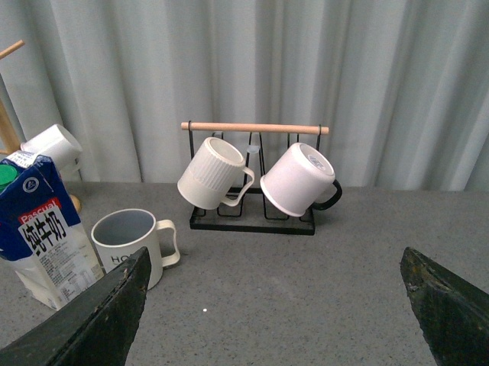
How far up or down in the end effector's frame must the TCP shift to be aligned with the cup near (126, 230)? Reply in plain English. It's 21.0 cm down.
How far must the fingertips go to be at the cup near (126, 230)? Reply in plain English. Looks like 39.3 cm.
